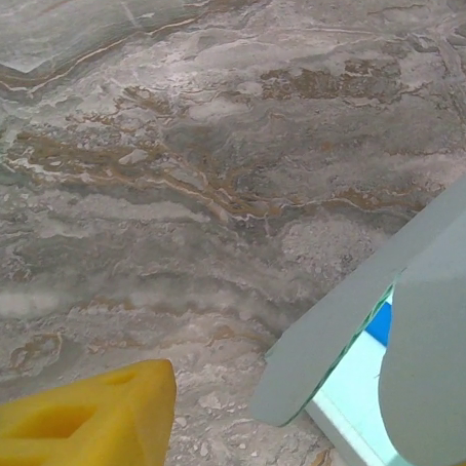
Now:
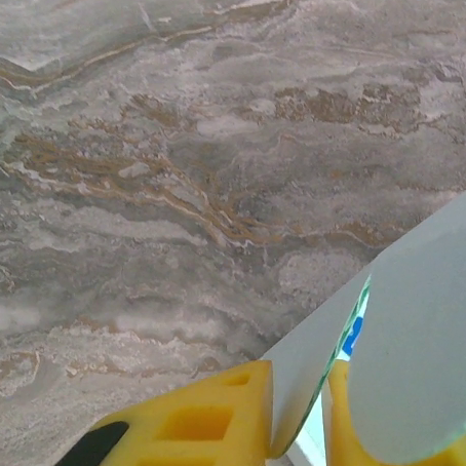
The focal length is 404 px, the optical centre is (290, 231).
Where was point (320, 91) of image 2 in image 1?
[304, 71]
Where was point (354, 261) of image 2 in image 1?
[353, 226]
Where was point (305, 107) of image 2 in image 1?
[291, 86]
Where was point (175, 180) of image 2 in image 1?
[173, 163]
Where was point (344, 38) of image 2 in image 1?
[321, 19]
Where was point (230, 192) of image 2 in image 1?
[227, 170]
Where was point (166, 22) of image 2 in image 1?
[150, 17]
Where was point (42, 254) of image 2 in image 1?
[54, 241]
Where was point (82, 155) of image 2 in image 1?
[82, 147]
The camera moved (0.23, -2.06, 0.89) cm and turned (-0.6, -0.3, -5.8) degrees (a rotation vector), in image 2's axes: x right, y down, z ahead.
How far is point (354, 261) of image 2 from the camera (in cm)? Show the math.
In image 1: (353, 226)
Lens distortion: small
Corrected for the turn = (353, 226) rotated by (0.6, 0.3, 5.8) degrees = (356, 228)
Disparity in y = 228 − 261 = -33 px
Pixels from centre = 228 − 231 = -3 px
Depth = (focal length × move down − pixels from centre × move ahead) / disparity = (404 × (-2.06) − (-3) × 0.89) / (-33) = (-832.24 − (-2.67)) / (-33) = -829.57 / (-33) = 25.1 cm
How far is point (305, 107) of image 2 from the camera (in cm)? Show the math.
In image 1: (291, 86)
Lens distortion: small
Corrected for the turn = (291, 86) rotated by (0.6, 0.3, 5.8) degrees = (308, 82)
Disparity in y = 82 − 107 = -25 px
Pixels from centre = 82 − 231 = -149 px
Depth = (focal length × move down − pixels from centre × move ahead) / disparity = (404 × (-2.06) − (-149) × 0.89) / (-25) = (-832.24 − (-132.61)) / (-25) = -699.63 / (-25) = 28.0 cm
